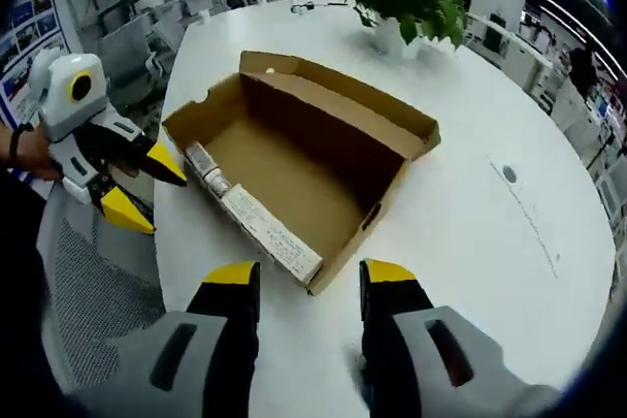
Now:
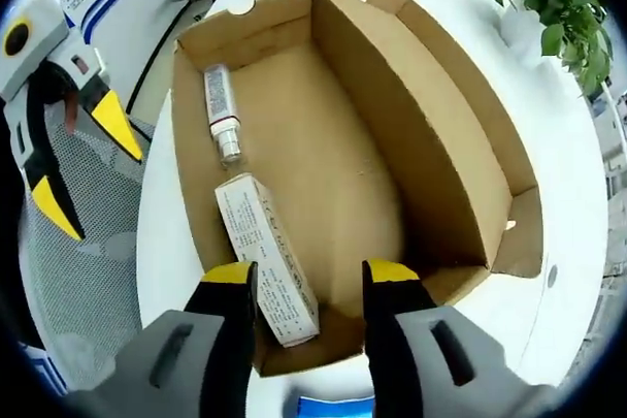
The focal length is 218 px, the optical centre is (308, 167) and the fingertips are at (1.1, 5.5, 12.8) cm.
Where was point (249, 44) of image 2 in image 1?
[211, 123]
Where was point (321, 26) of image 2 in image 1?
[253, 98]
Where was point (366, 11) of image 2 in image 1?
[278, 78]
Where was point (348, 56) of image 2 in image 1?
[277, 109]
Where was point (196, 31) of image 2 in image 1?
[174, 121]
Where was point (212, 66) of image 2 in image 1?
[191, 144]
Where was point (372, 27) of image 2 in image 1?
[285, 86]
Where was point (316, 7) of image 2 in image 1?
[246, 87]
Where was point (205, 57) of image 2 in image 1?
[185, 138]
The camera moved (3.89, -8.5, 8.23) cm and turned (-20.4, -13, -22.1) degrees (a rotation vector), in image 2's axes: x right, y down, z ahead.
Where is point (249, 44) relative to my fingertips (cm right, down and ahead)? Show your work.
In image 1: (211, 123)
Lens distortion: noticeable, but triangulation still works here
With the camera's turn undone = (211, 123) rotated by (20.4, 13, 22.1) degrees = (295, 10)
Parallax in x = 295 − 249 = 46 px
Pixels from centre = 295 − 308 = -13 px
Depth = (focal length × move right − pixels from centre × move ahead) / parallax = (218 × 3.89 − (-13) × 8.23) / 46 = (848.02 − (-106.99)) / 46 = 955.01 / 46 = 20.8 cm
Right of the camera ≈ -6.6 cm
Down from the camera ≈ -13.6 cm
From the fingertips = (right, down, depth) − fingertips = (-6.6, -13.6, 20.8) − (1.1, 5.5, 12.8) = (-7.7, -19.1, 8.0) cm
Between the fingers? no
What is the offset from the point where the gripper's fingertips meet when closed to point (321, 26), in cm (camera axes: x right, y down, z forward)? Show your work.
In image 1: (253, 98)
Lens distortion: too large to triangulate
Estimated depth ≈ 20.1 cm
Right of the camera ≈ 1.4 cm
Down from the camera ≈ -15.4 cm
From the fingertips = (right, down, depth) − fingertips = (1.4, -15.4, 20.1) − (1.1, 5.5, 12.8) = (0.3, -20.9, 7.3) cm
Between the fingers? no
